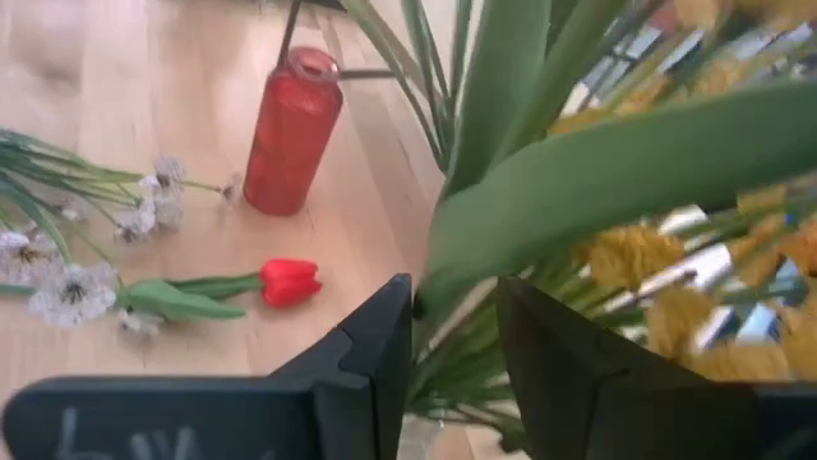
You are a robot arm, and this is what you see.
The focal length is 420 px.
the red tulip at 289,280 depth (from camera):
28.4 cm
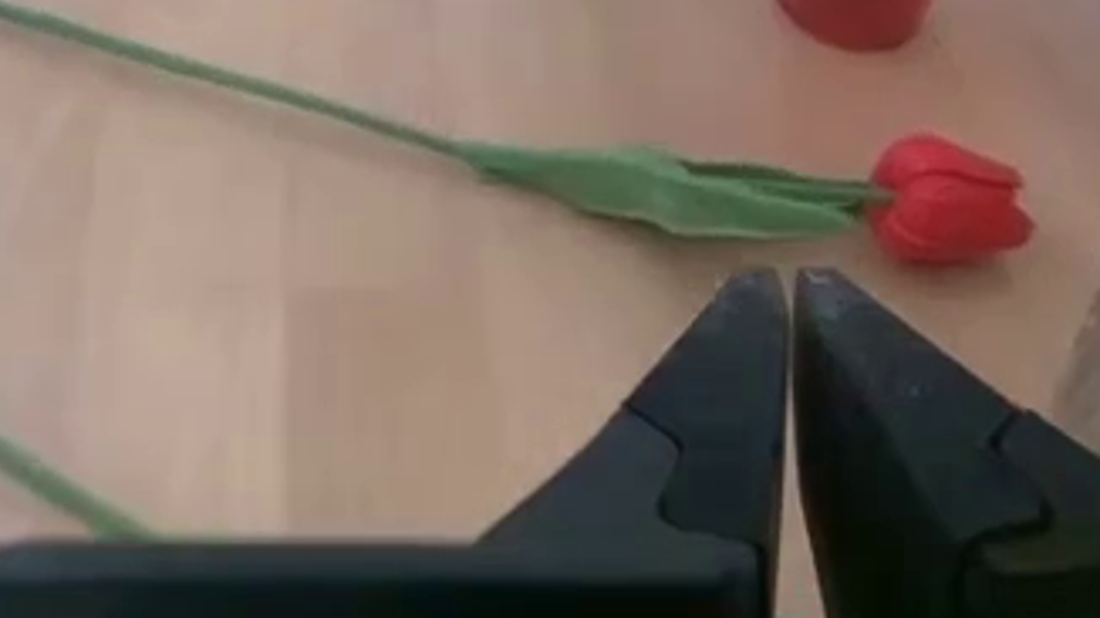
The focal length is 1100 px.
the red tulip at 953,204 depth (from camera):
28.9 cm
